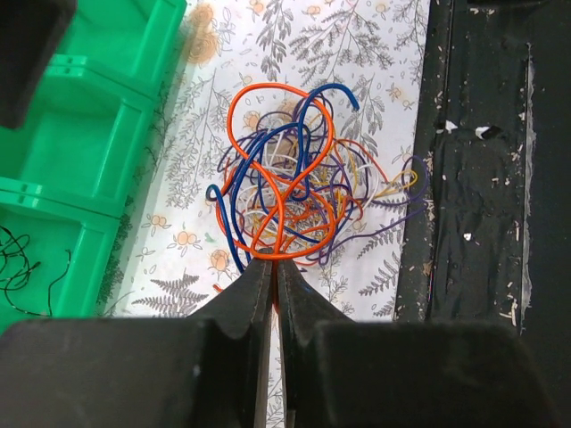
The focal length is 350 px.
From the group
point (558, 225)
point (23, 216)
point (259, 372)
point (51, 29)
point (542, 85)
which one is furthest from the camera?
point (23, 216)

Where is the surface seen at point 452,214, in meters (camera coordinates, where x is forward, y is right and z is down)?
(0.286, 0.143, -0.002)

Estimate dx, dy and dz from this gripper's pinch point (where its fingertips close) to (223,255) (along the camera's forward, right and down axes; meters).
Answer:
(0.170, -0.049, 0.017)

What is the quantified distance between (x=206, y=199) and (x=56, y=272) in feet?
0.570

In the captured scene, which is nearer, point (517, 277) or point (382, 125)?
point (517, 277)

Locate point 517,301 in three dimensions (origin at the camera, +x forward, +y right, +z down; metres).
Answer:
(0.257, 0.177, 0.063)

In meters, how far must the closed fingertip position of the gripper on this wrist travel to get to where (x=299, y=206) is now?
0.164

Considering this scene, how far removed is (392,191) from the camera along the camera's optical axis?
297mm

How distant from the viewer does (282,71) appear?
0.351 meters

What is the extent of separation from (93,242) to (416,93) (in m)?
0.318

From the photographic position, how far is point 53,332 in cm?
3.3

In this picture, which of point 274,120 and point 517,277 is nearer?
point 517,277

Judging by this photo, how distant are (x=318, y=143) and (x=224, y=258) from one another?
13.6 cm

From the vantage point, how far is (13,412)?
29 millimetres

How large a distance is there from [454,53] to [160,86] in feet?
0.929

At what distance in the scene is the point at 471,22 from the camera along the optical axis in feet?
1.048

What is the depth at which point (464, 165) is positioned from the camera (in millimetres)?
292

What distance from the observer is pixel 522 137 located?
11.19 inches

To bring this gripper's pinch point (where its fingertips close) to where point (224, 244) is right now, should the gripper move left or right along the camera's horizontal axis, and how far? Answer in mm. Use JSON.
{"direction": "left", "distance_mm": 48}

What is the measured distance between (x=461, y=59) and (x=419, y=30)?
0.157 feet

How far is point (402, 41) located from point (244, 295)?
1.066ft

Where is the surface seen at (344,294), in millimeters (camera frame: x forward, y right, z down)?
(286, 54, 63)

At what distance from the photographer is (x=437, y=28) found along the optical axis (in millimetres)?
325

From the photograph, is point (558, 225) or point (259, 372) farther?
point (558, 225)

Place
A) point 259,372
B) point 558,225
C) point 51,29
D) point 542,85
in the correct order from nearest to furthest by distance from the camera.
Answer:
point 259,372, point 51,29, point 558,225, point 542,85

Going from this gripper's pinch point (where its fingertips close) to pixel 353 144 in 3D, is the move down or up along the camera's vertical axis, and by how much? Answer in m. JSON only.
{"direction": "up", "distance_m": 0.084}

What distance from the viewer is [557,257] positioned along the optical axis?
256mm
